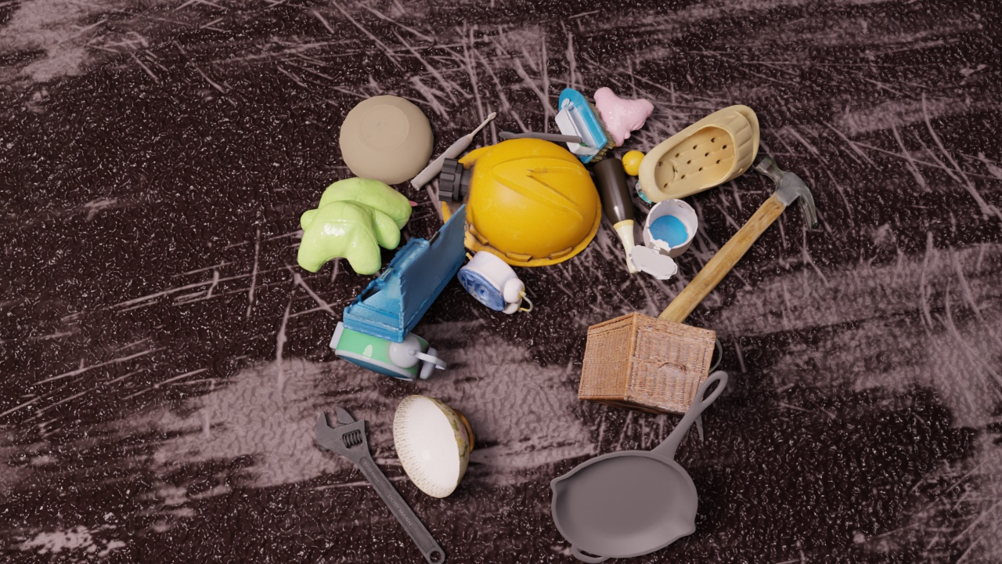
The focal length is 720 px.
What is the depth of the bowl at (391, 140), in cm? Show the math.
Edge pixels: (338, 139), (433, 139)
Physical size: about 15.1 cm
Size in the image = 433 - 338 = 95 px
Distance from the camera = focal length * physical size / size in the image = 720 * 15.1 / 95 = 114.4 cm
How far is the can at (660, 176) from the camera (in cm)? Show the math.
Edge pixels: (656, 147), (656, 202)
Physical size: about 8.7 cm
Size in the image = 202 - 147 = 55 px
Distance from the camera = focal length * physical size / size in the image = 720 * 8.7 / 55 = 113.9 cm
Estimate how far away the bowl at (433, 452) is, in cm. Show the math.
Edge pixels: (433, 397), (433, 497)
Physical size: about 13.9 cm
Size in the image = 497 - 397 = 100 px
Distance from the camera = focal length * physical size / size in the image = 720 * 13.9 / 100 = 100.1 cm
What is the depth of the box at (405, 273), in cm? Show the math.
Edge pixels: (464, 205), (350, 328)
Physical size: about 23.3 cm
Size in the image = sqrt((464 - 350)^2 + (328 - 205)^2) = 168 px
Distance from the camera = focal length * physical size / size in the image = 720 * 23.3 / 168 = 99.9 cm
